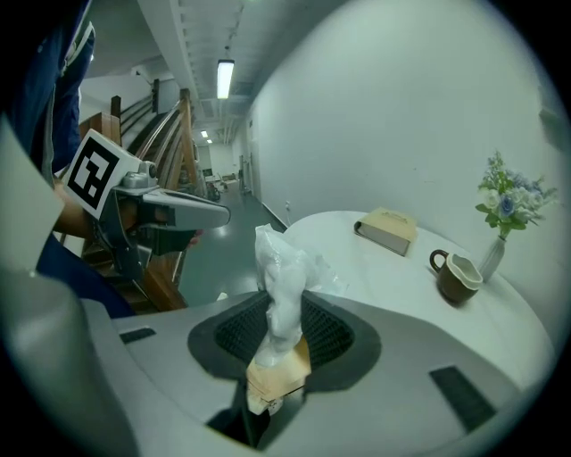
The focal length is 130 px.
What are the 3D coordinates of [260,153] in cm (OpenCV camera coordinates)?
(-44.4, -130.0, 219.1)

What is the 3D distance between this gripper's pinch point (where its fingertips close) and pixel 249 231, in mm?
1811

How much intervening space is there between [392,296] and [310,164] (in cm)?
106.7

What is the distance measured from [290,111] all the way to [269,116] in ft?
2.10

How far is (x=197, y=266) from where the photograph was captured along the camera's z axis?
121.5cm

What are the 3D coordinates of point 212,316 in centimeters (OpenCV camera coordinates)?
(-4.0, 4.8, 6.0)

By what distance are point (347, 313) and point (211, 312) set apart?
0.08m

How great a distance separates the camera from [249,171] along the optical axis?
10.906 ft

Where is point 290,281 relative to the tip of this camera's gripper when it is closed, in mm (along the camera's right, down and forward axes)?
(10, -12, -9)

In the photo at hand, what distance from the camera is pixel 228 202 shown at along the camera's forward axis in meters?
3.02

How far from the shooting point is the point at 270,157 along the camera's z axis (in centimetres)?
180.3

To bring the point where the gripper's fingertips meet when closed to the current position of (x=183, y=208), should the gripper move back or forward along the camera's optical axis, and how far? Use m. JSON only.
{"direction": "forward", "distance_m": 0.022}

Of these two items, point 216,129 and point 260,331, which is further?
point 216,129

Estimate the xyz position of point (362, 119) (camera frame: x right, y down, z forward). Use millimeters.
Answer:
(396, -561, 531)

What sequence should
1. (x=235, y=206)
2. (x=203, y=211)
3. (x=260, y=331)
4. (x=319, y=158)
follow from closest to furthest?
(x=260, y=331), (x=203, y=211), (x=319, y=158), (x=235, y=206)

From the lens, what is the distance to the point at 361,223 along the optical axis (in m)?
0.36

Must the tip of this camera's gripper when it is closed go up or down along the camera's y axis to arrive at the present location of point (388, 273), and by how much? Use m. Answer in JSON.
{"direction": "down", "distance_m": 0.047}

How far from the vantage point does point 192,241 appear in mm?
175

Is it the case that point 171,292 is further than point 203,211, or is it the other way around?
point 171,292

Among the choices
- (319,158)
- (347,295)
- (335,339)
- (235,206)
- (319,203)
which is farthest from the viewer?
(235,206)

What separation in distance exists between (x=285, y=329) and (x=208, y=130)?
15.601 ft

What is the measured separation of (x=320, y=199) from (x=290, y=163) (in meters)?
0.60

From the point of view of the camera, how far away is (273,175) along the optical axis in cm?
183.6

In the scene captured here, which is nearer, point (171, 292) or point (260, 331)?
point (260, 331)

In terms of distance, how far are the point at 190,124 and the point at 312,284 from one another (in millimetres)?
2823

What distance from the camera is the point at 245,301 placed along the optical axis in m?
0.09

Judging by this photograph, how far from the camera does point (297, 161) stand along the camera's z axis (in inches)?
47.19
